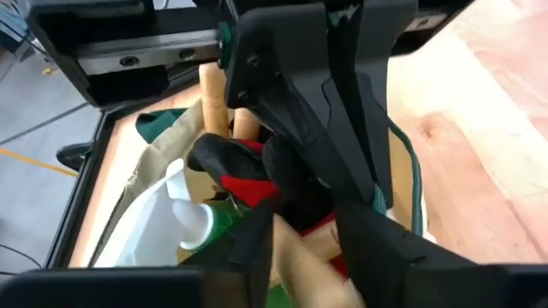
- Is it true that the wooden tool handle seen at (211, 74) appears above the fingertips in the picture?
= yes
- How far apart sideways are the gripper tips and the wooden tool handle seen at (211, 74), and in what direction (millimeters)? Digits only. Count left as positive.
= +44
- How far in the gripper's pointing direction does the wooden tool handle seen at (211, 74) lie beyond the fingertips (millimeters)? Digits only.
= 56
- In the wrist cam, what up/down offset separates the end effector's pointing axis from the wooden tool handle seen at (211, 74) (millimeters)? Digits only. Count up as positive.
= +47
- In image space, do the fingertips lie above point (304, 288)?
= yes
